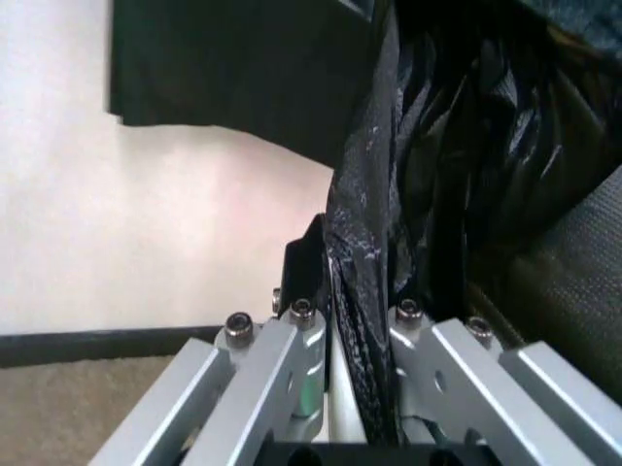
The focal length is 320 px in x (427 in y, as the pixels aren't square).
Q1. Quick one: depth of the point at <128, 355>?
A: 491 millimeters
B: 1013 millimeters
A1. A

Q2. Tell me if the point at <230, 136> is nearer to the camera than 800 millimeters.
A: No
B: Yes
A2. B

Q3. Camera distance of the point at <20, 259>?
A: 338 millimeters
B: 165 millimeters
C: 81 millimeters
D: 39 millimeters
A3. A

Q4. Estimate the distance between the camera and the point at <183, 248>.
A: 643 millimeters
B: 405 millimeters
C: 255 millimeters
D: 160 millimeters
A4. B

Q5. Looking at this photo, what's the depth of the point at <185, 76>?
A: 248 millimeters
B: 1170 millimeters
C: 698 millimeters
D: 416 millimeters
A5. A

